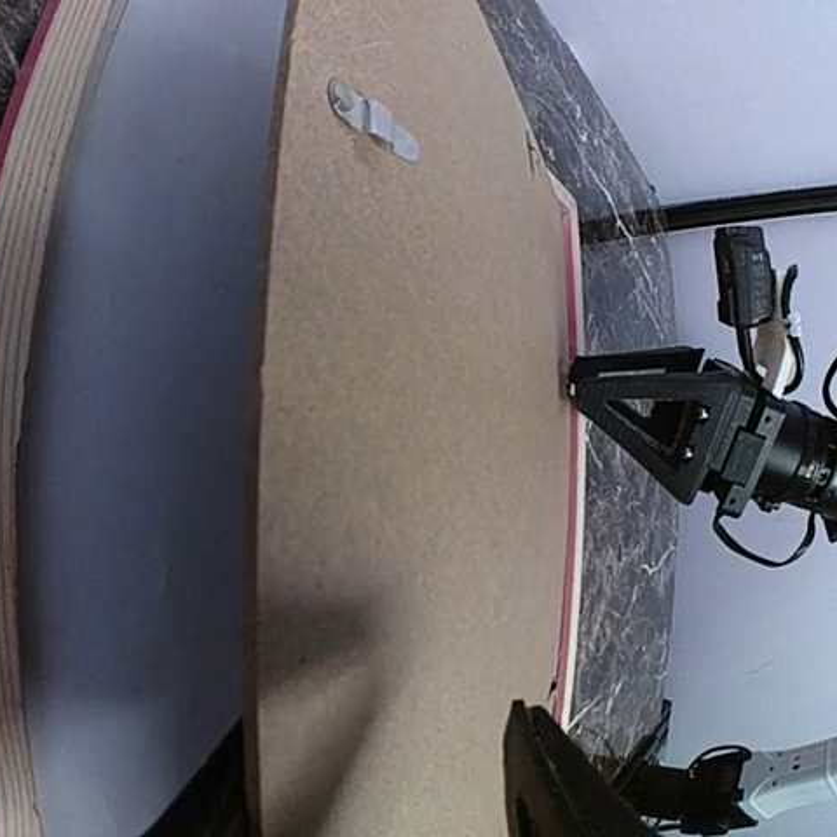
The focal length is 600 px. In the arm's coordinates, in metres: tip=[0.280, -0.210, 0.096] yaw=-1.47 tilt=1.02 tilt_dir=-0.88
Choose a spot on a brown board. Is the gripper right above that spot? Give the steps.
Brown board: pixel (417, 471)
Going straight down, the gripper lands at: (386, 735)
Error right in the picture ≈ 0.014 m
Error up in the picture ≈ 0.046 m
Picture right, in the arm's axes = (cos(yaw), sin(yaw)) = (cos(-1.47), sin(-1.47)) = (0.101, -0.995)
Picture up, in the arm's axes = (-sin(yaw), cos(yaw)) = (0.995, 0.101)
Move = error right × picture right + error up × picture up = 0.014 × (0.101, -0.995) + 0.046 × (0.995, 0.101) = (0.047, -0.009) m
Goal = tip + move = (0.280, -0.210) + (0.047, -0.009) = (0.327, -0.219) m
Distance to move = √(0.047² + (-0.009)²) = 0.048 m
Lined up (within 0.02 m)? 0.048 ≥ 0.02, so no
